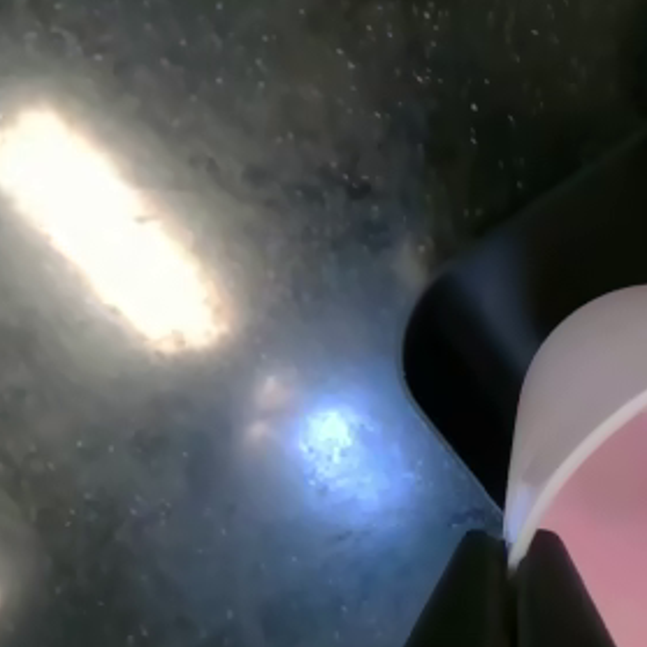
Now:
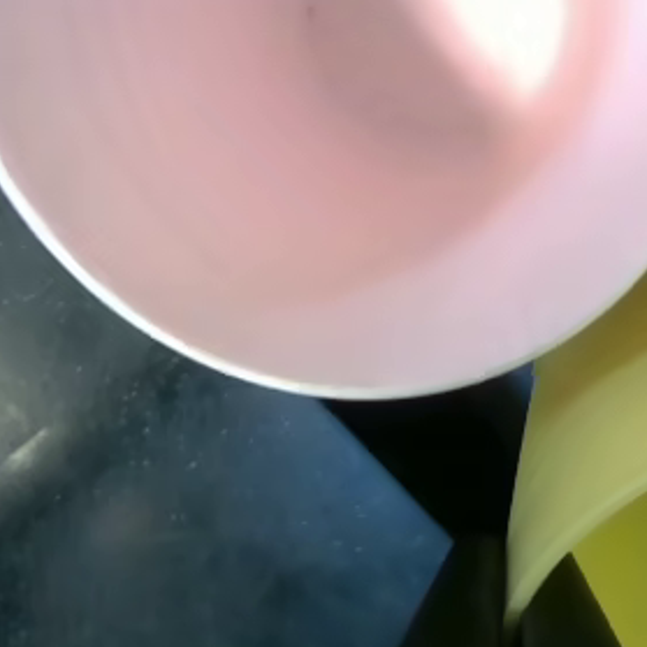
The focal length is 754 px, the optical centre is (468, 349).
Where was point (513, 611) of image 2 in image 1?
on the gripper
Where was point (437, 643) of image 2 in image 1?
on the gripper
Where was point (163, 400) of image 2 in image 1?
[363, 590]
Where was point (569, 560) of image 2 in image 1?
on the gripper
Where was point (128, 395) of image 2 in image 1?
[333, 587]
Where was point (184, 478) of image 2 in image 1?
out of view
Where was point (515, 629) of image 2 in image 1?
on the gripper
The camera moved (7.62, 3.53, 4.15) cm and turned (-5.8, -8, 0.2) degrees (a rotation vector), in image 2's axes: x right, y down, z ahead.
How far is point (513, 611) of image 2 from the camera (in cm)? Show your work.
Match in image 1: it moves with the camera, so can't triangulate
Estimated depth ≈ 7.7 cm
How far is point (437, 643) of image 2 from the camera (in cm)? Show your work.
Match in image 1: it moves with the camera, so can't triangulate
Estimated depth ≈ 7.2 cm
